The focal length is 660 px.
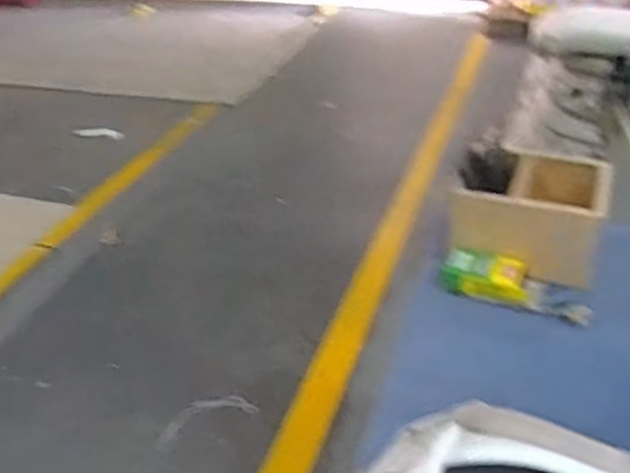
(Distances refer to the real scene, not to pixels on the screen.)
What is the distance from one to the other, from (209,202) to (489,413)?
2132mm

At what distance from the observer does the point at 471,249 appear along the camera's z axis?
3.439 feet

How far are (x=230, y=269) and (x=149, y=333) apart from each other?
44.9cm

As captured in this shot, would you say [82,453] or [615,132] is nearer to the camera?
[615,132]

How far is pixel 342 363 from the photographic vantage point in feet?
6.365

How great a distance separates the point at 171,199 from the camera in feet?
9.385

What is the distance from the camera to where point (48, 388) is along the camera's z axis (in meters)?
1.900

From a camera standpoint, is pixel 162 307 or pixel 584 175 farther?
pixel 162 307

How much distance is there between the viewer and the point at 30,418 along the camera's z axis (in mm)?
1811

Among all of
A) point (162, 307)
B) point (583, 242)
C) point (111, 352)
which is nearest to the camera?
point (583, 242)

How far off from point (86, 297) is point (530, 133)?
1810 millimetres

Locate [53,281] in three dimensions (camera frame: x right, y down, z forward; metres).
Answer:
(-0.919, 0.157, 2.308)

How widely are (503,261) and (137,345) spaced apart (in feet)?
4.709

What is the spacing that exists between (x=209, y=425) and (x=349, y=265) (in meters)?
0.998

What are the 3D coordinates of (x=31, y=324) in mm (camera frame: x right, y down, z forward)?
(-891, 276, 2061)

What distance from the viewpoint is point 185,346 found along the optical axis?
7.114 feet

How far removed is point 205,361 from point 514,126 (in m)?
1.615

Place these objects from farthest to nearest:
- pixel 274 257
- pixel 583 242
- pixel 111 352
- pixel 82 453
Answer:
pixel 274 257, pixel 111 352, pixel 82 453, pixel 583 242

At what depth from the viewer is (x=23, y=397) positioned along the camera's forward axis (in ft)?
6.114

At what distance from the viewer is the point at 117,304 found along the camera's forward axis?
89.75 inches

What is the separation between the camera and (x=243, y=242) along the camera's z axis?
2616mm

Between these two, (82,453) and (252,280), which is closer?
(82,453)

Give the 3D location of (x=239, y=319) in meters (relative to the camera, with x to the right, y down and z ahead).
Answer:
(-0.261, 0.288, 2.285)
